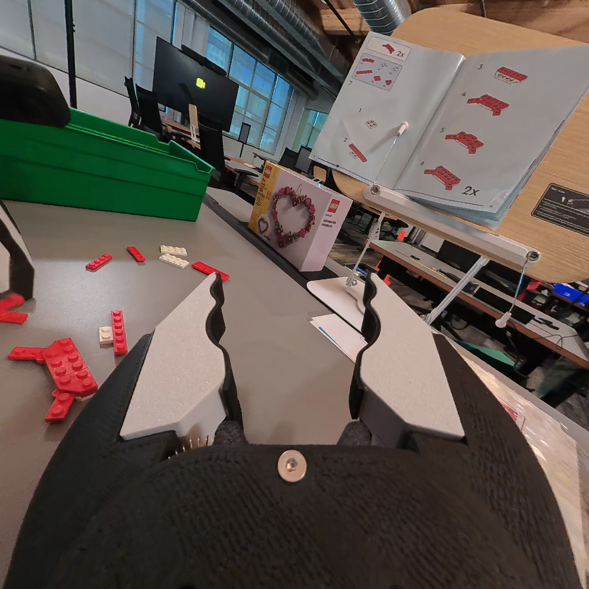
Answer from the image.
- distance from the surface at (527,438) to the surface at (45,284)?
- 503 millimeters
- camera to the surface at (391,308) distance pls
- 102 millimeters
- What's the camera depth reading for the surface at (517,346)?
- 1215 millimeters
